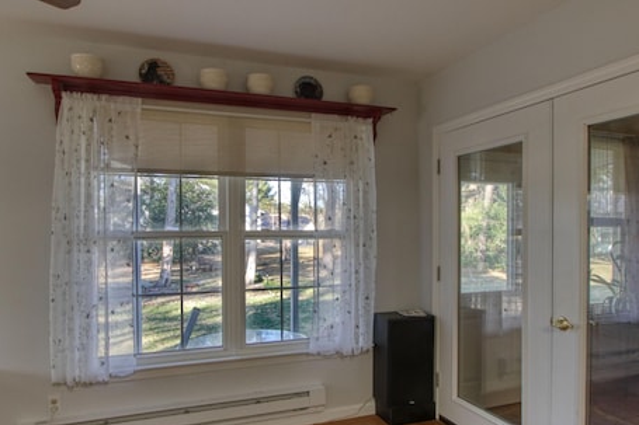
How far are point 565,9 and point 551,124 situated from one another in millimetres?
576

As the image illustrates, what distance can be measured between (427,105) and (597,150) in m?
1.42

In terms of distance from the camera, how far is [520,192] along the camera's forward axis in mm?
2598

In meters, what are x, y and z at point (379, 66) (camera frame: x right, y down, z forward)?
(0.43, -1.03, 3.14)

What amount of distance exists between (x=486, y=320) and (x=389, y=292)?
0.74 m

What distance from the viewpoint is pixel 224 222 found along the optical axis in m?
2.96

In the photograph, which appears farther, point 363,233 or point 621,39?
point 363,233

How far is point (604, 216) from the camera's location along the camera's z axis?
6.93 feet

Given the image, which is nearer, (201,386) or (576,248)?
(576,248)

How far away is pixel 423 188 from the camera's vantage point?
339cm

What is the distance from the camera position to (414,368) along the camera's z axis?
3.12 meters

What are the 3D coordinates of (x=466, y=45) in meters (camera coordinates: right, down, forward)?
(0.92, -1.05, 2.80)

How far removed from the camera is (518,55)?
2.57 metres

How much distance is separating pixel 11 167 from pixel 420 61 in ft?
8.69

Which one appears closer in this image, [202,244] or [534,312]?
[534,312]

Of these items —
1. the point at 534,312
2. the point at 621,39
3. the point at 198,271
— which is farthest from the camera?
the point at 198,271

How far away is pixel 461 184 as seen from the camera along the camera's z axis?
3074mm

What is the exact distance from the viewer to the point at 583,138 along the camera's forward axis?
2.19 metres

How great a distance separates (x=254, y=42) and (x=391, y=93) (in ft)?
3.81

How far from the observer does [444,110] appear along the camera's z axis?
10.5ft

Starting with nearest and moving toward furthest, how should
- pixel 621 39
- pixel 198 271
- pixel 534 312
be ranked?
pixel 621 39 → pixel 534 312 → pixel 198 271

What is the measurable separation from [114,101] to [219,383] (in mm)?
1913

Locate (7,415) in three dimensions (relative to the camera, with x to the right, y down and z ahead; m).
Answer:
(-1.82, 1.19, 2.46)
